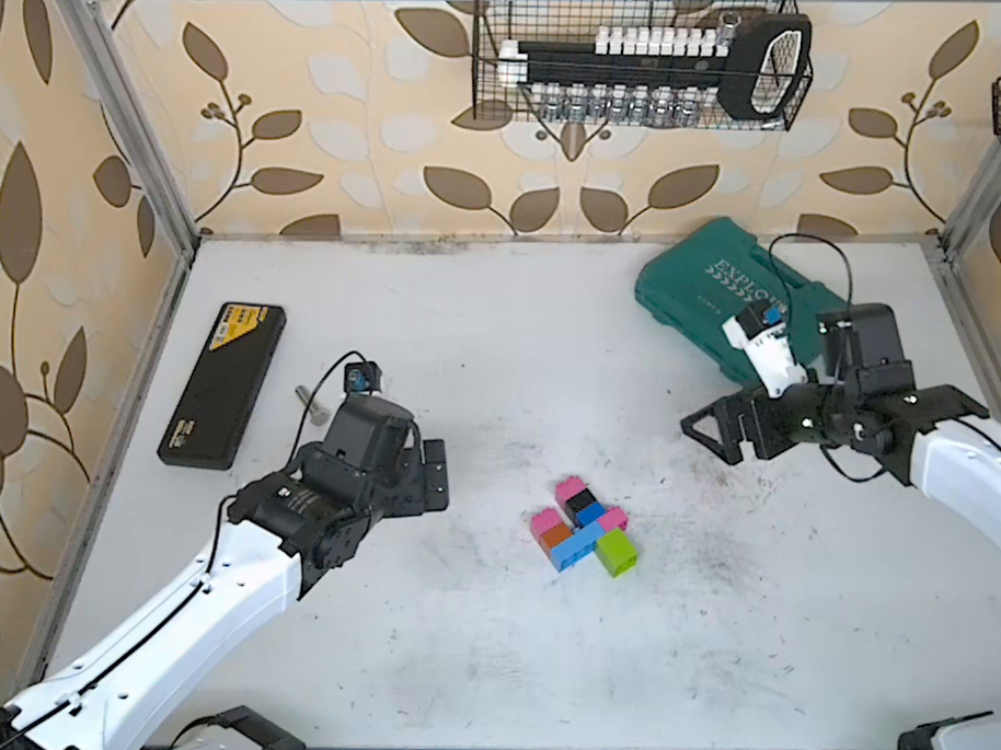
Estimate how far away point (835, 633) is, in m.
0.864
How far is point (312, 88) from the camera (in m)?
1.059
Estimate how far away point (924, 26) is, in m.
0.987
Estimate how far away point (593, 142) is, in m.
1.124
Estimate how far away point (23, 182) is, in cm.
89.0
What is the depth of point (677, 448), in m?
1.004
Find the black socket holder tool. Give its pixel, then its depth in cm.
(756, 67), 84.9 cm
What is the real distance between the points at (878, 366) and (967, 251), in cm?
69.2
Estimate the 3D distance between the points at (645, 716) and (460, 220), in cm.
73.3
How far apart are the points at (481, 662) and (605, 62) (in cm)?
64.1
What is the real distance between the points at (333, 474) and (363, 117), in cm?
61.1
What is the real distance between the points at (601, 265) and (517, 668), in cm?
59.3
